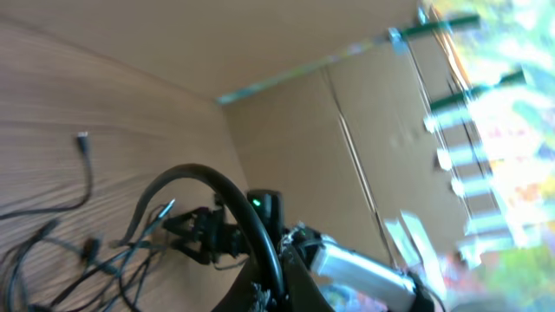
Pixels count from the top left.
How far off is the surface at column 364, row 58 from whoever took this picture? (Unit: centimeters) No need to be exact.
around 105 cm

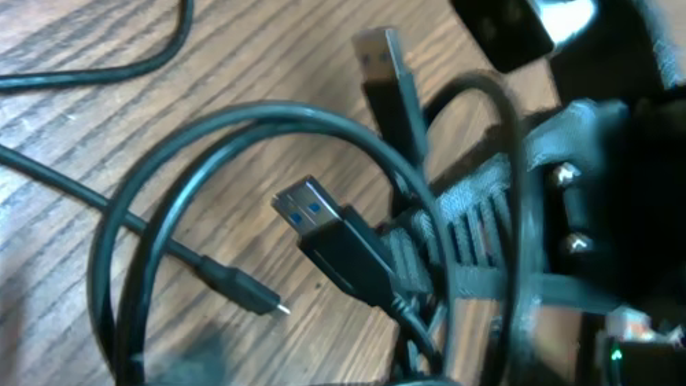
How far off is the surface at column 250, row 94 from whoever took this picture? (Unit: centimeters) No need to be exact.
around 20 cm

